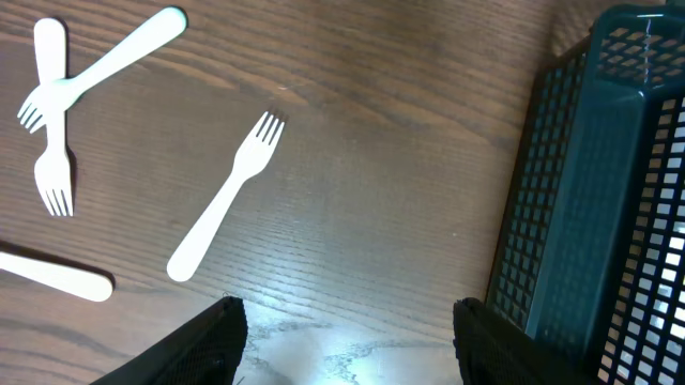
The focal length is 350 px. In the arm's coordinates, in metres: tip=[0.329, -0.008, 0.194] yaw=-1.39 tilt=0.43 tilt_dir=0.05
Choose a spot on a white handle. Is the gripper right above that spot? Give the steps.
White handle: pixel (188, 255)
Going straight down, the gripper lands at: (329, 225)
Gap right in the image ≈ -0.119 m
Gap up in the image ≈ -0.025 m
Image right, in the arm's axes = (cos(yaw), sin(yaw)) = (cos(-1.39), sin(-1.39)) = (0.180, -0.984)
Image up, in the arm's axes = (-sin(yaw), cos(yaw)) = (0.984, 0.180)
Move = gap right × image right + gap up × image up = -0.119 × (0.180, -0.984) + (-0.025) × (0.984, 0.180) = (-0.046, 0.113) m
Target = tip + move = (0.329, -0.008) + (-0.046, 0.113) = (0.283, 0.105) m
Distance to move = √((-0.046)² + 0.113²) = 0.122 m
Lined up (within 0.02 m)? 0.122 ≥ 0.02, so no
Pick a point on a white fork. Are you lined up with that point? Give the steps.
White fork: pixel (255, 151)
Going straight down, the gripper lands at: (329, 225)
Gap right in the image ≈ -0.063 m
Gap up in the image ≈ 0.062 m
Image right, in the arm's axes = (cos(yaw), sin(yaw)) = (cos(-1.39), sin(-1.39)) = (0.180, -0.984)
Image up, in the arm's axes = (-sin(yaw), cos(yaw)) = (0.984, 0.180)
Move = gap right × image right + gap up × image up = -0.063 × (0.180, -0.984) + 0.062 × (0.984, 0.180) = (0.050, 0.073) m
Target = tip + move = (0.329, -0.008) + (0.050, 0.073) = (0.379, 0.065) m
Distance to move = √(0.050² + 0.073²) = 0.088 m
Lined up (within 0.02 m)? 0.088 ≥ 0.02, so no
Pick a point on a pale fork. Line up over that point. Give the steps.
Pale fork: pixel (54, 96)
Going straight down, the gripper lands at: (329, 225)
Gap right in the image ≈ -0.222 m
Gap up in the image ≈ 0.105 m
Image right, in the arm's axes = (cos(yaw), sin(yaw)) = (cos(-1.39), sin(-1.39)) = (0.180, -0.984)
Image up, in the arm's axes = (-sin(yaw), cos(yaw)) = (0.984, 0.180)
Move = gap right × image right + gap up × image up = -0.222 × (0.180, -0.984) + 0.105 × (0.984, 0.180) = (0.063, 0.237) m
Target = tip + move = (0.329, -0.008) + (0.063, 0.237) = (0.392, 0.229) m
Distance to move = √(0.063² + 0.237²) = 0.245 m
Already lined up (within 0.02 m)? 0.245 ≥ 0.02, so no
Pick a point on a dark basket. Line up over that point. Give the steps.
Dark basket: pixel (585, 289)
Going straight down, the gripper lands at: (329, 225)
Gap right in the image ≈ 0.230 m
Gap up in the image ≈ -0.056 m
Image right, in the arm's axes = (cos(yaw), sin(yaw)) = (cos(-1.39), sin(-1.39)) = (0.180, -0.984)
Image up, in the arm's axes = (-sin(yaw), cos(yaw)) = (0.984, 0.180)
Move = gap right × image right + gap up × image up = 0.230 × (0.180, -0.984) + (-0.056) × (0.984, 0.180) = (-0.014, -0.236) m
Target = tip + move = (0.329, -0.008) + (-0.014, -0.236) = (0.315, -0.244) m
Distance to move = √((-0.014)² + (-0.236)²) = 0.236 m
Already lined up (within 0.02 m)? 0.236 ≥ 0.02, so no
